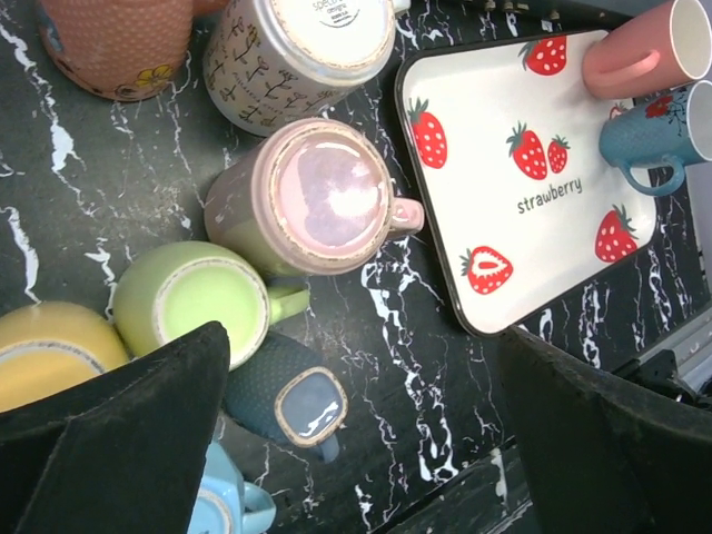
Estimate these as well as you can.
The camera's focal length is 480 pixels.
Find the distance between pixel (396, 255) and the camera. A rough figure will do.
41 cm
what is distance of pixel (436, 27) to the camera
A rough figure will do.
44 cm
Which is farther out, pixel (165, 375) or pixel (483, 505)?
pixel (483, 505)
